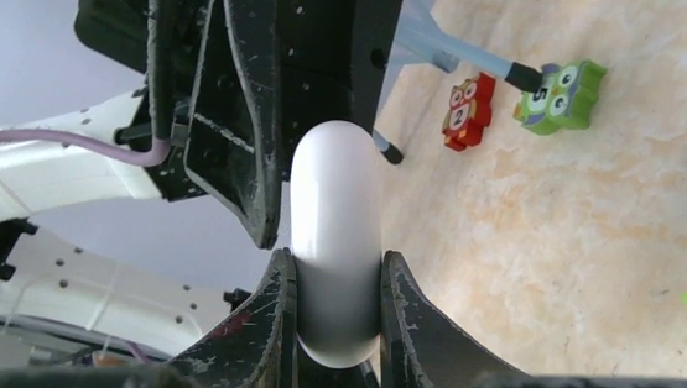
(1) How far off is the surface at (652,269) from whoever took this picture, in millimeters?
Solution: The surface at (652,269) is at a depth of 298mm.
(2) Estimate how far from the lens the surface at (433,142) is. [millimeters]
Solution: The surface at (433,142) is at a depth of 587mm.
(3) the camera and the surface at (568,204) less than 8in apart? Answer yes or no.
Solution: No.
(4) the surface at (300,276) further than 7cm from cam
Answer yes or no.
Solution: Yes.
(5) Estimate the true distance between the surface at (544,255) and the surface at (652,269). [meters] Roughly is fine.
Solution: The distance from the surface at (544,255) to the surface at (652,269) is 0.09m.
